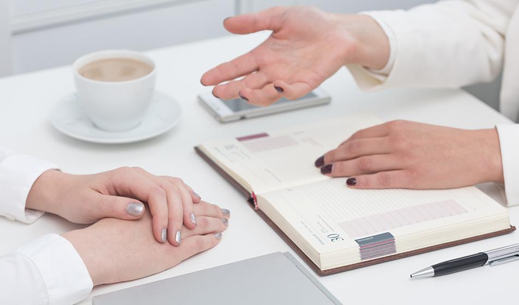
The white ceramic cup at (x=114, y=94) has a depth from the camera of 1.066 m.
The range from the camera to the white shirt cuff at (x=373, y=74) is 1.184 m.
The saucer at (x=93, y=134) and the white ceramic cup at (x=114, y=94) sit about 0.054 m from each other.
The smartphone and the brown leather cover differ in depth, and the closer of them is the brown leather cover.
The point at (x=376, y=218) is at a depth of 0.950 m.
